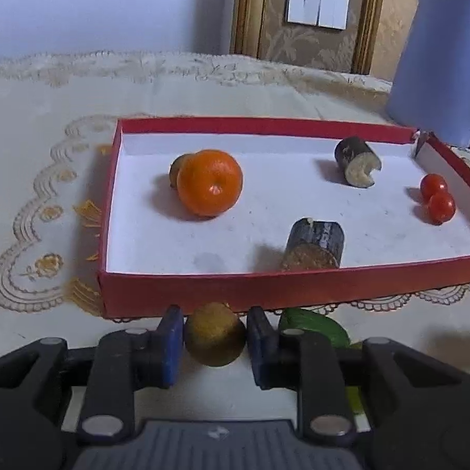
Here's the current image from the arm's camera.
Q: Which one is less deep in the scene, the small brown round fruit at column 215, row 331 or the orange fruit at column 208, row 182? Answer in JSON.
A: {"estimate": "small brown round fruit"}
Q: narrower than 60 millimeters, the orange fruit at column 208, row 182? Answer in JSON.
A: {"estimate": true}
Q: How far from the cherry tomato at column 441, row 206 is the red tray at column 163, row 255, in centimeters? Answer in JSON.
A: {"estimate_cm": 23.3}
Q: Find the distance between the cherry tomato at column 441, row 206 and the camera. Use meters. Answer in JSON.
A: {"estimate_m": 0.293}
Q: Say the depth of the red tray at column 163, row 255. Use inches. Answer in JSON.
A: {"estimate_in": 9.6}
